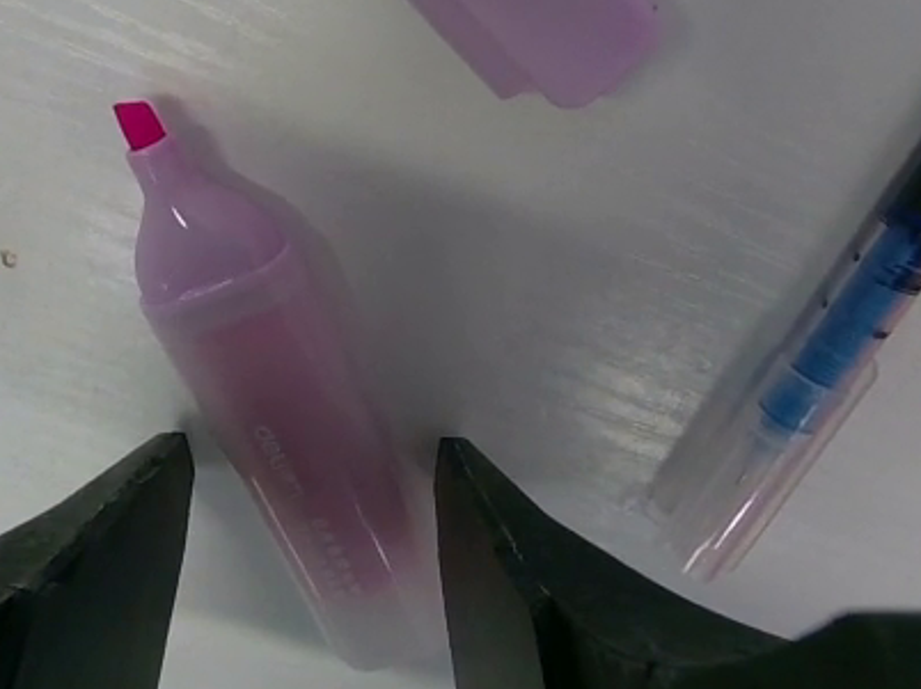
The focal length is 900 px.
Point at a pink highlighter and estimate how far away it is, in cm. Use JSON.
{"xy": [234, 307], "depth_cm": 13.1}
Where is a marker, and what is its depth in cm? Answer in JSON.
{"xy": [718, 497], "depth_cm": 14.9}
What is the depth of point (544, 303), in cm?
13.4
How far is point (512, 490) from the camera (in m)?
0.116
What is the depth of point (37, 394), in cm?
14.8
